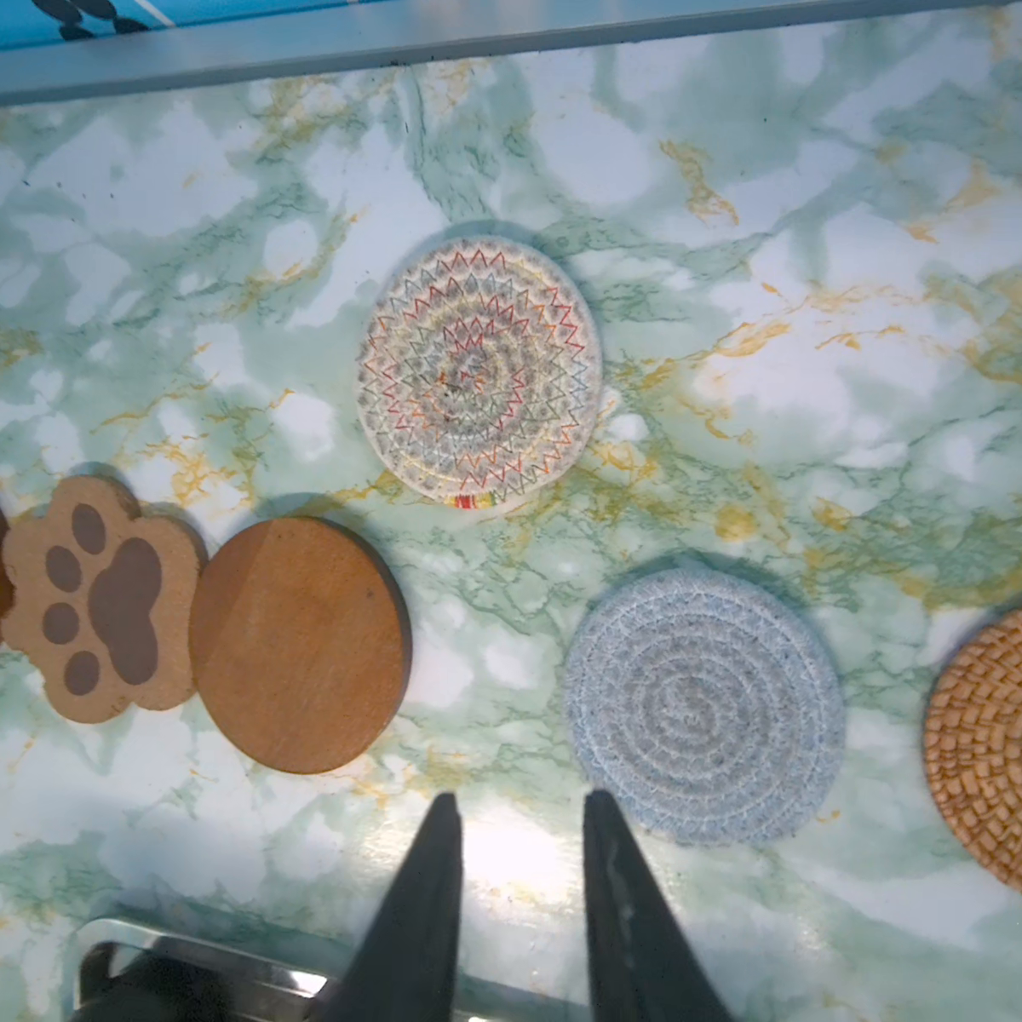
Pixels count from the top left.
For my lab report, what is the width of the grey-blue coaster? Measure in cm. about 10.3 cm
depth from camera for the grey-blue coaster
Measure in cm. about 22.4 cm
